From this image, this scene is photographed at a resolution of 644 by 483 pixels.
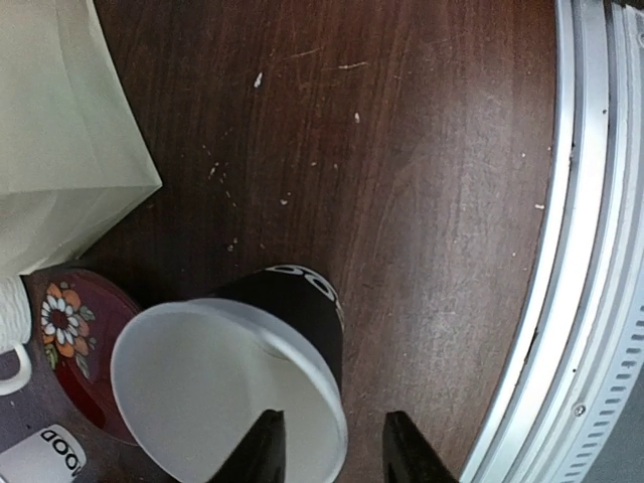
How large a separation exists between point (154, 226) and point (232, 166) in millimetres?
71

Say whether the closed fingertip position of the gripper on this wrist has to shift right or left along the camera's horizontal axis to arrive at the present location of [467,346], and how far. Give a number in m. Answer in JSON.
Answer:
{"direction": "right", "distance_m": 0.084}

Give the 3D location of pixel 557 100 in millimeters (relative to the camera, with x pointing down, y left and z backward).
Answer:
(-92, -139, -161)

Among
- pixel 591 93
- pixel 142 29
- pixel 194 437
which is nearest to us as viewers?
pixel 194 437

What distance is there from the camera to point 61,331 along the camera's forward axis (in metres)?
0.227

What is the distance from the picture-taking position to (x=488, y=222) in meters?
0.180

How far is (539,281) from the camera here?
181 mm

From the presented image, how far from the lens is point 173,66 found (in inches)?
7.37

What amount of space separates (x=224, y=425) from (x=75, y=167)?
0.457 ft

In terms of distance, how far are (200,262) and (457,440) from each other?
0.710 feet

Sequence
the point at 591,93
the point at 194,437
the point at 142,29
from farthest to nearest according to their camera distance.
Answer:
the point at 142,29 → the point at 591,93 → the point at 194,437

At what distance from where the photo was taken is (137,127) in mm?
196

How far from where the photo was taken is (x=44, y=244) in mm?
148

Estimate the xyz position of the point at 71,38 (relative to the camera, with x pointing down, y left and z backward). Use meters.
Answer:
(-0.143, 0.174, -0.151)

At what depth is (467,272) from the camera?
186 mm

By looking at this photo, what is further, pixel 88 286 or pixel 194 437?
pixel 88 286

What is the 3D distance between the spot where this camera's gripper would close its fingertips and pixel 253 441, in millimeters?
29

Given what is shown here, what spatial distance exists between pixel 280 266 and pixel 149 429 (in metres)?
0.114

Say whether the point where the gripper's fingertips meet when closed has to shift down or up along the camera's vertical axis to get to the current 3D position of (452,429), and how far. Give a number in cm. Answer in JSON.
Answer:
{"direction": "down", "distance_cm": 7.1}

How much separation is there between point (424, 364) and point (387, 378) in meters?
0.025

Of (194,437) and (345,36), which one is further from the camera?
(345,36)

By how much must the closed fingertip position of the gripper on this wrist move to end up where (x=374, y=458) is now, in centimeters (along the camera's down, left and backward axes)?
(9.9, -3.1, -12.3)

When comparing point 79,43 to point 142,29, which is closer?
point 79,43

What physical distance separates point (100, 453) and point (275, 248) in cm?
31.8

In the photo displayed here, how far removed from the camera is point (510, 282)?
0.602 ft

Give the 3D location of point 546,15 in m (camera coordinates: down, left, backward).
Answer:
(-0.152, -0.139, -0.151)

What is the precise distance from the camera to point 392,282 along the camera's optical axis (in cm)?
19.3
